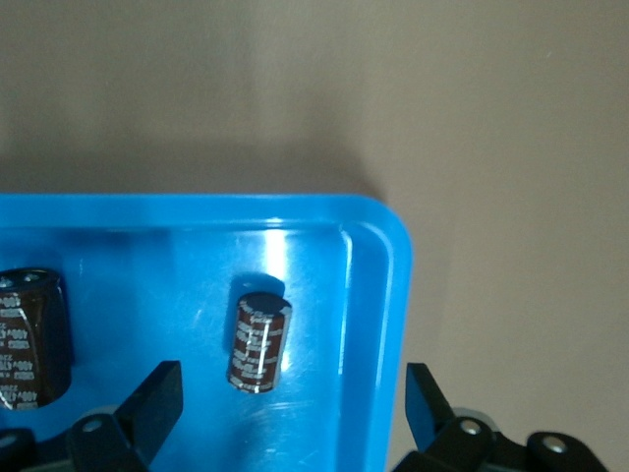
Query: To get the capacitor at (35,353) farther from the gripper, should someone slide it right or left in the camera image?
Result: left
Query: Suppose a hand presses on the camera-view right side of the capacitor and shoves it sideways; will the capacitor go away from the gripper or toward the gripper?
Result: away from the gripper
